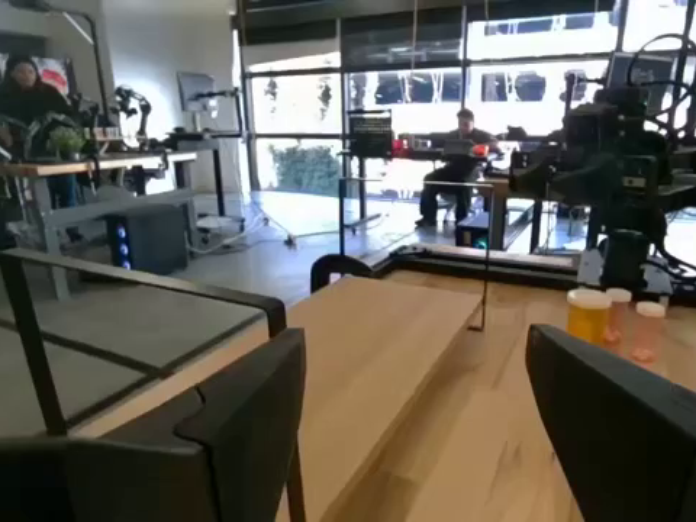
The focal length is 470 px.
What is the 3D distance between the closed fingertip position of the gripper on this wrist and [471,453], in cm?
30.1

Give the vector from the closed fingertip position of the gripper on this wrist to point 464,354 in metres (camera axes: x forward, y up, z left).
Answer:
(0.413, -0.085, -0.116)

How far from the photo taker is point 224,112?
12.839ft

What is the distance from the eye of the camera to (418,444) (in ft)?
1.239

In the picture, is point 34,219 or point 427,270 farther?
point 34,219

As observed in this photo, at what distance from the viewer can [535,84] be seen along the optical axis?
3.627 meters

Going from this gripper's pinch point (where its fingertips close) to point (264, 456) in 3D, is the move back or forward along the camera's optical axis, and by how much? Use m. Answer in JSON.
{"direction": "back", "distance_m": 0.030}

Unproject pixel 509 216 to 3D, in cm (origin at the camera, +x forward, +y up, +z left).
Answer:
(218.6, 20.9, -76.7)

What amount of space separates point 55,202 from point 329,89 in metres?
2.354

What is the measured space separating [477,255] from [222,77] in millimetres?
4130

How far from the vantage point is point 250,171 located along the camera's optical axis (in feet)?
15.091

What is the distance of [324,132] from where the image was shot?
4.305m

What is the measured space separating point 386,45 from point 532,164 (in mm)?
3824

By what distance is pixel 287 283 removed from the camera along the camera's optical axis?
117.23 inches

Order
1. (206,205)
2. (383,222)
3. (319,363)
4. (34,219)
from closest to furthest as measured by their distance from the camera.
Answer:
(319,363)
(34,219)
(383,222)
(206,205)

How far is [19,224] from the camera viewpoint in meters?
3.307

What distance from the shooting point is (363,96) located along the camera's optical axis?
4.125 metres

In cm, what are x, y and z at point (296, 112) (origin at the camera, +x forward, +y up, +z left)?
(436.4, 136.7, 46.7)

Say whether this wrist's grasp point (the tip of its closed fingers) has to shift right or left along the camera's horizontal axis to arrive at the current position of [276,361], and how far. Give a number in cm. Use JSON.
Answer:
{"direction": "left", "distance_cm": 2.9}

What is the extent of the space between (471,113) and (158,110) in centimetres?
259.9

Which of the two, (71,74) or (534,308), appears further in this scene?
(71,74)

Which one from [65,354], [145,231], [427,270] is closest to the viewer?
[427,270]

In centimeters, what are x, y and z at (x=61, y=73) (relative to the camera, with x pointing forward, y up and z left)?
(335.7, 130.5, 198.6)

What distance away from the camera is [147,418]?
0.065 meters

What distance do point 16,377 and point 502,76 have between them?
370.5 cm

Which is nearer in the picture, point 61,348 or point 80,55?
point 61,348

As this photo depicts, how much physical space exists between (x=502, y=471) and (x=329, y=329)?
21.7 centimetres
